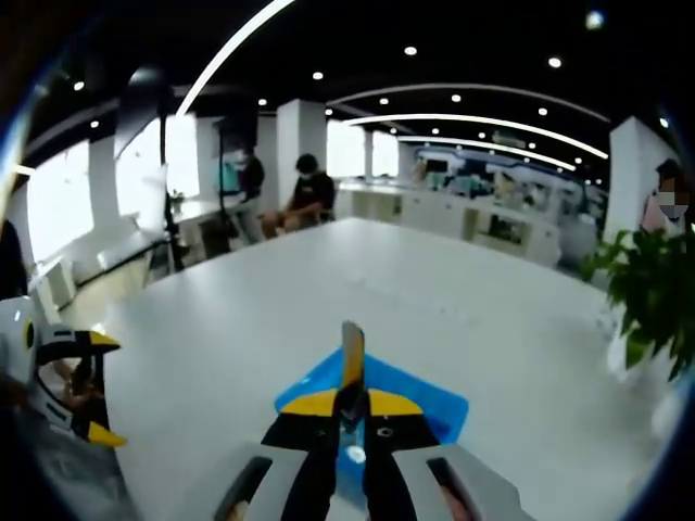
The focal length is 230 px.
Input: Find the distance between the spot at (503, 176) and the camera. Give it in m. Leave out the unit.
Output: 3.70
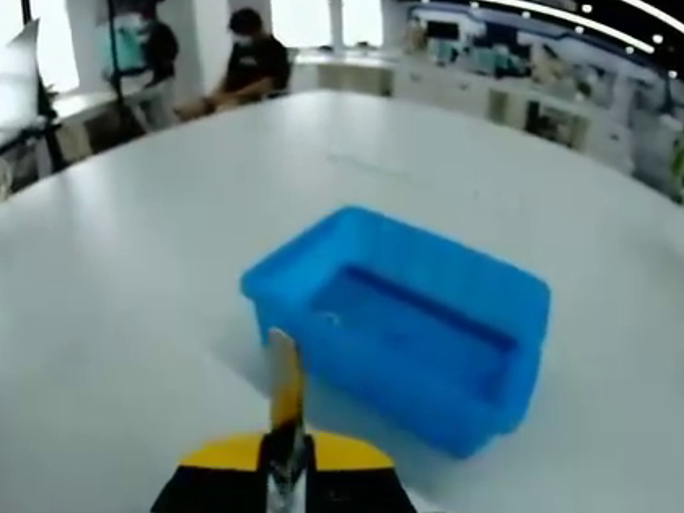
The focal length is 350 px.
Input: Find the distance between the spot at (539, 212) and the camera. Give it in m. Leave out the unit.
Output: 0.42
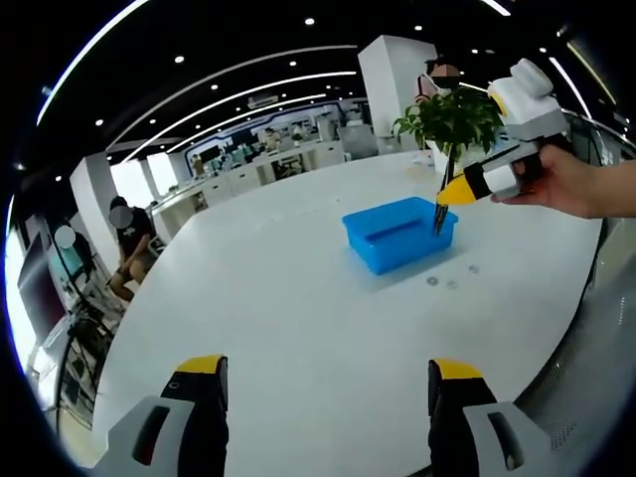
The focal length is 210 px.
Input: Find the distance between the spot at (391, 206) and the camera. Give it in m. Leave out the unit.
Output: 0.38
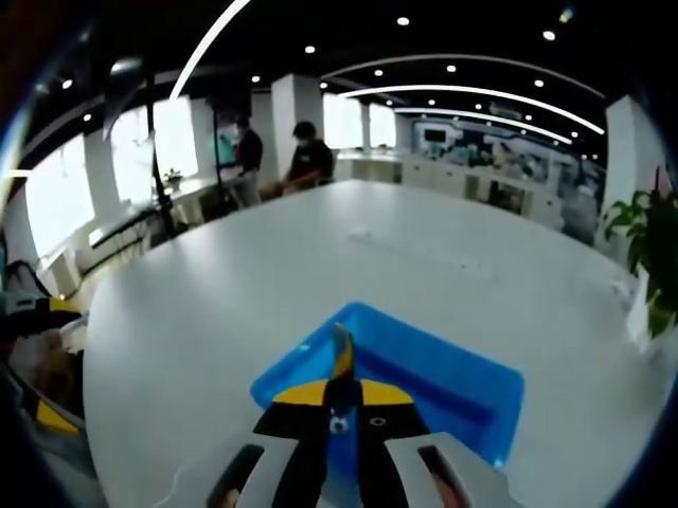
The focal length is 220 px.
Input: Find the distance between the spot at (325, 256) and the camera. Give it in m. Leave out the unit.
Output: 0.39
